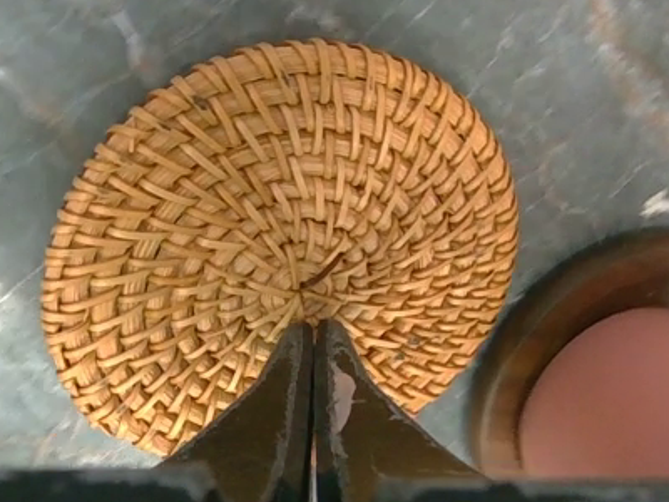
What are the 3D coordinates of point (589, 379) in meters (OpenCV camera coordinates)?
(0.059, 0.030, 0.169)

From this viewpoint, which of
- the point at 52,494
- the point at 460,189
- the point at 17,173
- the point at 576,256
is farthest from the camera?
the point at 576,256

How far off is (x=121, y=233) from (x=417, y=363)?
0.228 ft

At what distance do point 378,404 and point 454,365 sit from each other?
0.218ft

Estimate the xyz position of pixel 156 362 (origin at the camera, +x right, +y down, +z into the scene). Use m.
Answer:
(-0.034, 0.021, 0.138)

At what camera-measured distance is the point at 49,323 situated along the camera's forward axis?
133 millimetres

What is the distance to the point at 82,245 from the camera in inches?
5.06

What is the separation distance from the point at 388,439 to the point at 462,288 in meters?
0.071

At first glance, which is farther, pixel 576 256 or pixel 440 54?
pixel 576 256

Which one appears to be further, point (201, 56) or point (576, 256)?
point (576, 256)

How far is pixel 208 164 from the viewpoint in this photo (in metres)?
0.128

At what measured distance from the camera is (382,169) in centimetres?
13.7

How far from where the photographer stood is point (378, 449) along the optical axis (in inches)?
3.35

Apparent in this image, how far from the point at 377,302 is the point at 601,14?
0.077 metres

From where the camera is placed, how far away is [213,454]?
0.275ft

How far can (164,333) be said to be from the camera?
137 mm

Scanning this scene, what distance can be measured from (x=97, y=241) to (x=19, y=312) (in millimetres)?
22

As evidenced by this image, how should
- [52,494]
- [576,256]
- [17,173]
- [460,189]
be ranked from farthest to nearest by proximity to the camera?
[576,256] > [460,189] > [17,173] > [52,494]

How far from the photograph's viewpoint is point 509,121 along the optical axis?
156 millimetres

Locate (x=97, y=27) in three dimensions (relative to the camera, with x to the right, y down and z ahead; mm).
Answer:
(-39, -37, 119)

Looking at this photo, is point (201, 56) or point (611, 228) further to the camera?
point (611, 228)

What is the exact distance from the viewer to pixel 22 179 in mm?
125
